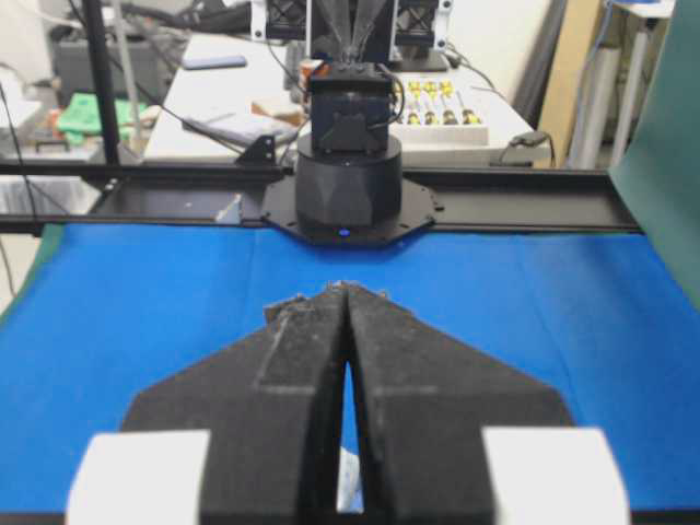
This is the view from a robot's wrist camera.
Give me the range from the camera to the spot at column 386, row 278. ~52.3 cm.
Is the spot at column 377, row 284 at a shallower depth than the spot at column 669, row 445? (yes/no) No.
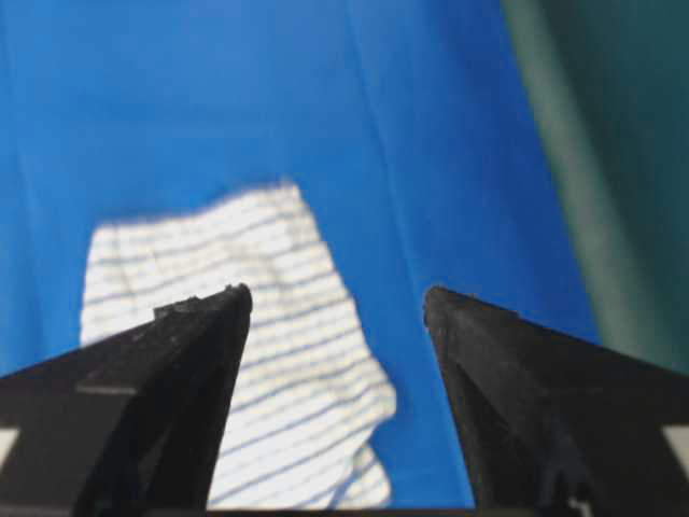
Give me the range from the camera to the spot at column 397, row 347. ~44.5 cm.
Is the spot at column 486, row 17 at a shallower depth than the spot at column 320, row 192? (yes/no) No.
